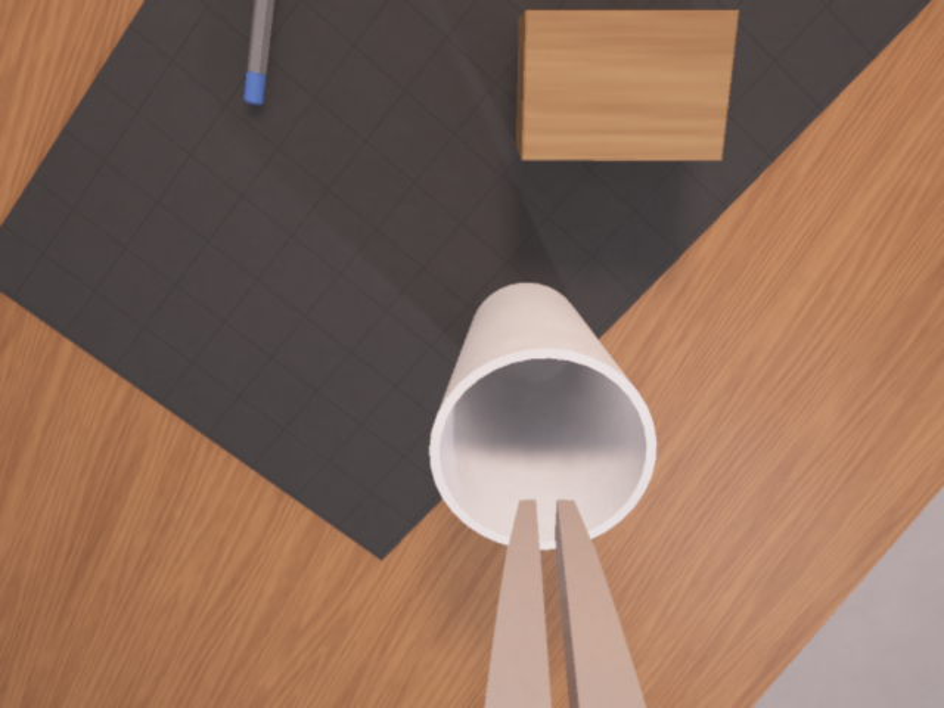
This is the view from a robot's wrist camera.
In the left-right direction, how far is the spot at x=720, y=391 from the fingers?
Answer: 3.9 in right
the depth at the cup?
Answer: about 12.8 in
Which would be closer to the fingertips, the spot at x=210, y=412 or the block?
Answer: the block
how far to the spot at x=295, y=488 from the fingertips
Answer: about 10.3 in
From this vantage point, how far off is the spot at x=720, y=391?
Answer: about 14.2 in
